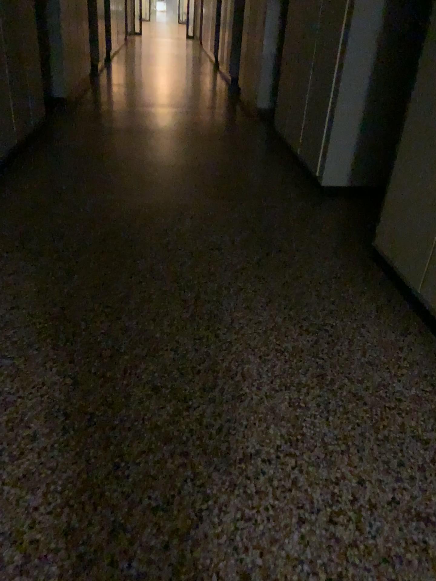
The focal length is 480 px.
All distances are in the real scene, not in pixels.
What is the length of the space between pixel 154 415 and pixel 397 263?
1639 mm

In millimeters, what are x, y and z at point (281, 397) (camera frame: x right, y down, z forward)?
(259, 454, 1941)

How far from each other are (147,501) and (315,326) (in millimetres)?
1228

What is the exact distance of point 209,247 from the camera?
10.1 ft

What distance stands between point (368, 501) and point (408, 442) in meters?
0.33

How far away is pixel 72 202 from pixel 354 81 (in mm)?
2280

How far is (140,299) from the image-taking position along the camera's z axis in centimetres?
250

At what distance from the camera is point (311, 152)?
4.22 meters

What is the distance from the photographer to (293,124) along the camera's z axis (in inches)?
189

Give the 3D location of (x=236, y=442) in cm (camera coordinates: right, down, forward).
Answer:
(7, 56, 172)

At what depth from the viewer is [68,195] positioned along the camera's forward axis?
372 centimetres

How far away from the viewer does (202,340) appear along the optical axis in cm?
224

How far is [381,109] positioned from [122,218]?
84.6 inches

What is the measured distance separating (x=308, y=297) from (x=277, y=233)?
0.83 metres

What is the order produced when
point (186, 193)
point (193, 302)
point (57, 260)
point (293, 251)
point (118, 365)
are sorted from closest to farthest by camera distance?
point (118, 365) → point (193, 302) → point (57, 260) → point (293, 251) → point (186, 193)

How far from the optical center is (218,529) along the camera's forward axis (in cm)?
143

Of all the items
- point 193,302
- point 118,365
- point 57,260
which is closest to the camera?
point 118,365

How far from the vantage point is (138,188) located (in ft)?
13.0

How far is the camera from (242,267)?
113 inches

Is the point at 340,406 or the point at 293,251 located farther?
the point at 293,251

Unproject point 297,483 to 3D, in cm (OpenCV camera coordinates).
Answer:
(26, 65, 159)

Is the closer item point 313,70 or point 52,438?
point 52,438

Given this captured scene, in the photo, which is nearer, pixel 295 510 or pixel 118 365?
pixel 295 510
